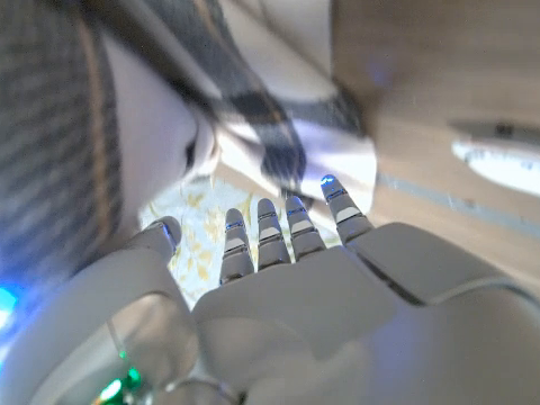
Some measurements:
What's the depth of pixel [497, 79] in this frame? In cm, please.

It's about 11.6 centimetres away.

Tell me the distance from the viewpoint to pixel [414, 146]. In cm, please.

Maybe 17.5 centimetres.

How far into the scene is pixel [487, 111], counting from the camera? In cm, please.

That's 13.0 centimetres.

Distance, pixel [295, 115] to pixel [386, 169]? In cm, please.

9.0 centimetres or so.

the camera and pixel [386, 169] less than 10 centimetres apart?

nope

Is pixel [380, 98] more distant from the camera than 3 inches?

yep

